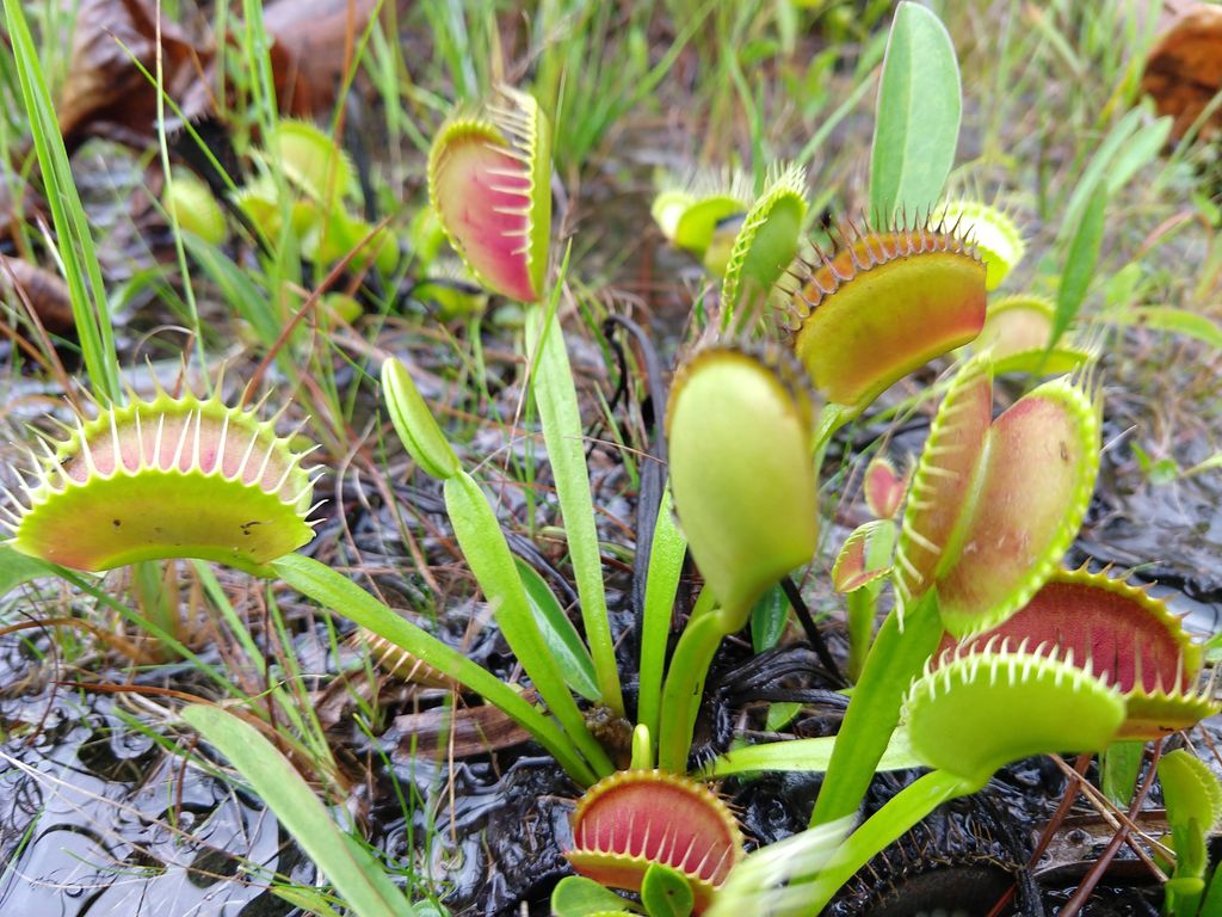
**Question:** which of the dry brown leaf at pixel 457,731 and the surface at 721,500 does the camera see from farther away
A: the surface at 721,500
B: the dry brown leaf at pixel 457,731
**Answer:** B

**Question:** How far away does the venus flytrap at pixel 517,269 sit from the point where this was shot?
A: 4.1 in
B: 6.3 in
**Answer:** B

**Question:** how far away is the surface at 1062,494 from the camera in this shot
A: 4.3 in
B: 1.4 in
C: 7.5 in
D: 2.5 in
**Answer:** A

